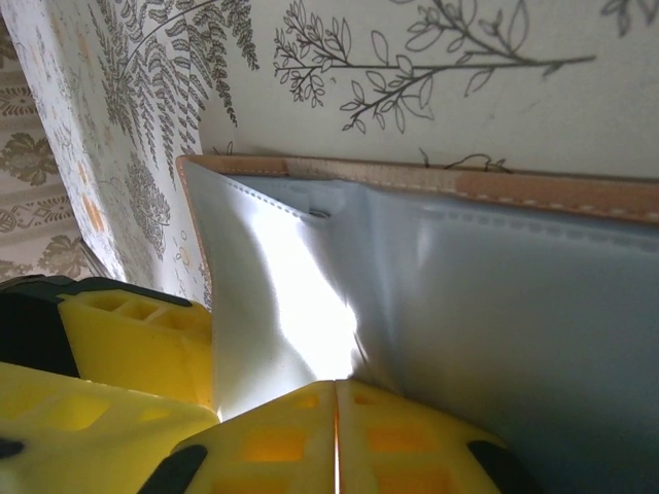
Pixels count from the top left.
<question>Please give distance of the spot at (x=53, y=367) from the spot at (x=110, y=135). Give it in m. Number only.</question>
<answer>0.139</answer>
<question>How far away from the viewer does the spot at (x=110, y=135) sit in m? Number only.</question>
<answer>0.217</answer>
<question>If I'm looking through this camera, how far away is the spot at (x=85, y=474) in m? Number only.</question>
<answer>0.072</answer>
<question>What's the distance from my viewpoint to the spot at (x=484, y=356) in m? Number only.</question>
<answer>0.065</answer>
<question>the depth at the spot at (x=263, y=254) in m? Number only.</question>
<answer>0.104</answer>
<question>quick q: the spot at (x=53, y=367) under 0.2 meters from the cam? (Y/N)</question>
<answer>Y</answer>
